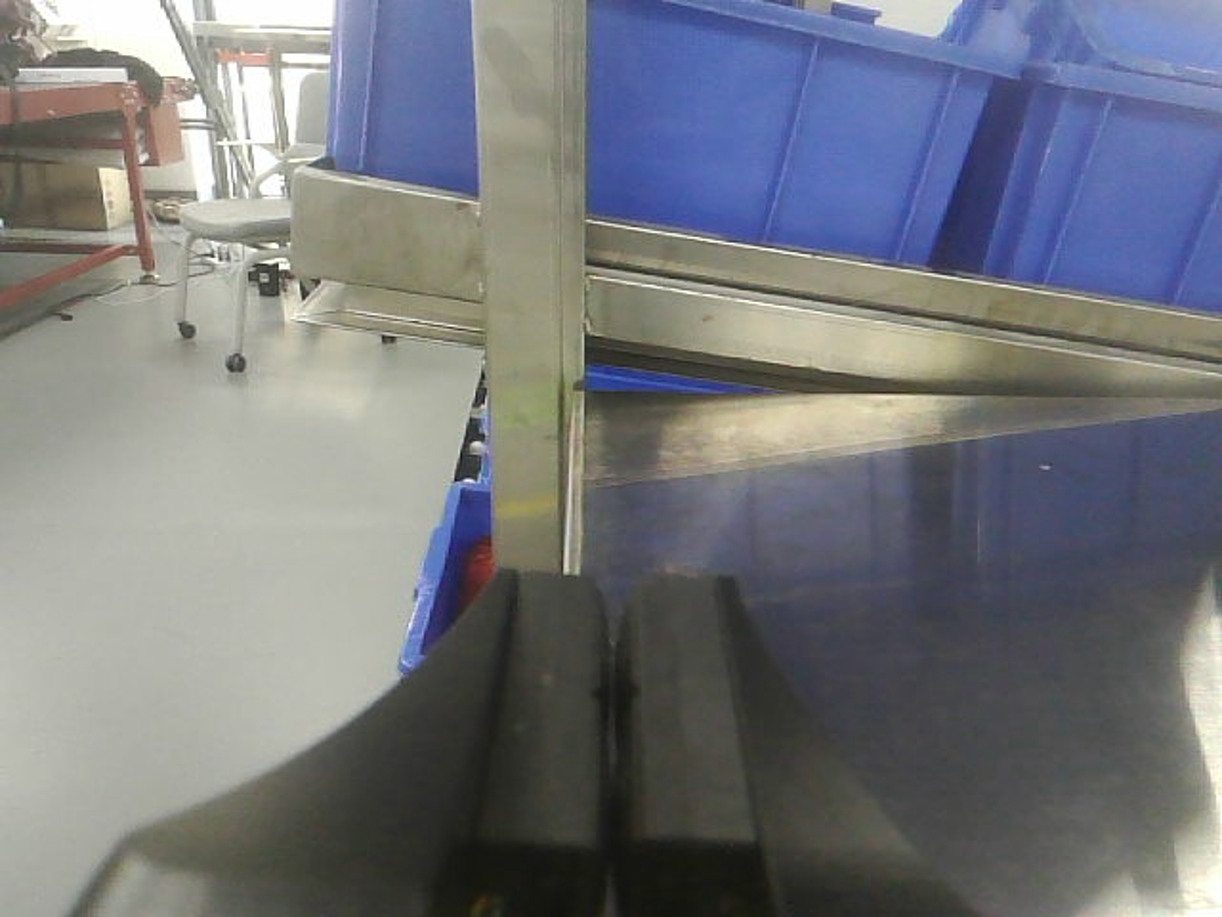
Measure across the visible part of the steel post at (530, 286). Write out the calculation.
Physical size ≈ 6.2 cm
Endpoints: (485, 286), (585, 286)
Size in the image = 585 − 485 = 100 px
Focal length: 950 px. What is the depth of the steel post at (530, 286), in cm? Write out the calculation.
Distance from the camera = focal length × physical size / size in the image = 950 × 6.2 / 100 = 58.9 cm
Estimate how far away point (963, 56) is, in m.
0.632
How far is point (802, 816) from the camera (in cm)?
7.2
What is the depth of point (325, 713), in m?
1.476
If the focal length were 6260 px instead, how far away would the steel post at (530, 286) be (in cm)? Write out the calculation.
Distance from the camera = focal length × physical size / size in the image = 6260 × 6.2 / 100 = 388.1 cm
